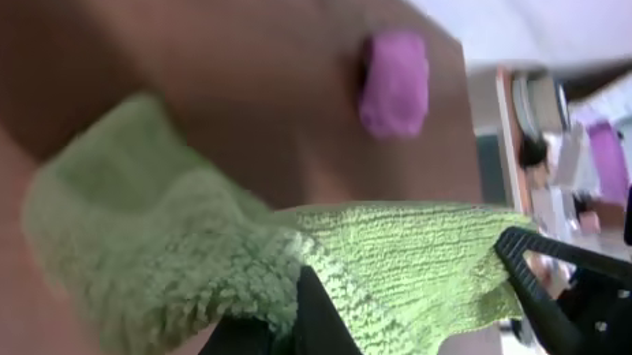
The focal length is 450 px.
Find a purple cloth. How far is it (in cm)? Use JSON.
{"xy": [393, 100], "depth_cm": 54.4}
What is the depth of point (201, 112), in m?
0.35
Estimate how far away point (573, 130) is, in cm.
126.9
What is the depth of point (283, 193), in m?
0.41
